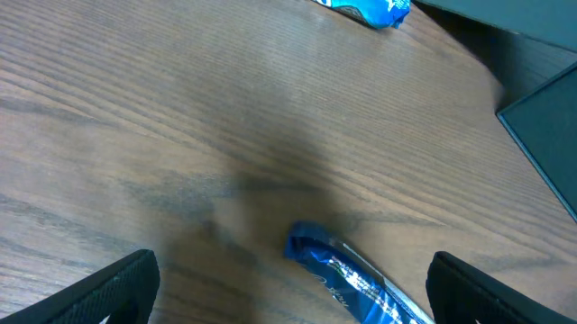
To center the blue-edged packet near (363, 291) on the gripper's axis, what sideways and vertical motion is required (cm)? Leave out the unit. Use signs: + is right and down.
4.6, 7.9
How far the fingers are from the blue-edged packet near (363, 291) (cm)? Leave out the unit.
10.8
